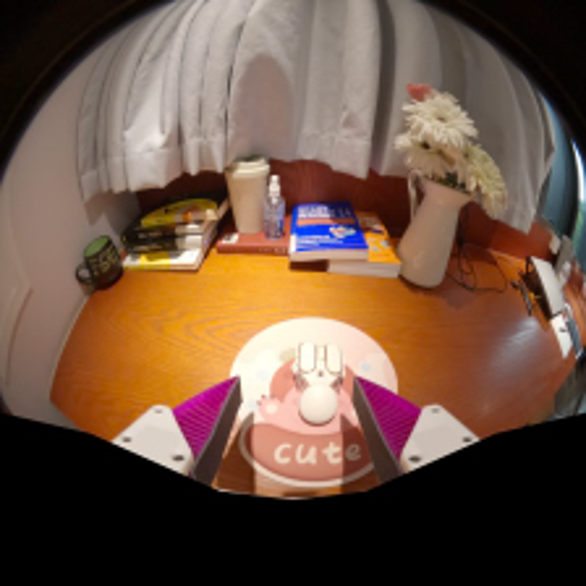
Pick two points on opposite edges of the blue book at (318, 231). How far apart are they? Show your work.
Actual size ≈ 14.0 cm
Edges: (291, 231), (359, 231)
Size in pixels = 359 − 291 = 68 px
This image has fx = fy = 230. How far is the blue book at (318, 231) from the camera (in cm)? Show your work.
Distance from the camera = focal length × actual size / size in pixels = 230 × 14.0 / 68 = 47.4 cm
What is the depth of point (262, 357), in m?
0.310
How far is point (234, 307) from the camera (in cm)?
37.6
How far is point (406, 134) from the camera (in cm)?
26.9
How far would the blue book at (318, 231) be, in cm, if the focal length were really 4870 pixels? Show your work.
Distance from the camera = focal length × actual size / size in pixels = 4870 × 14.0 / 68 = 1002.6 cm
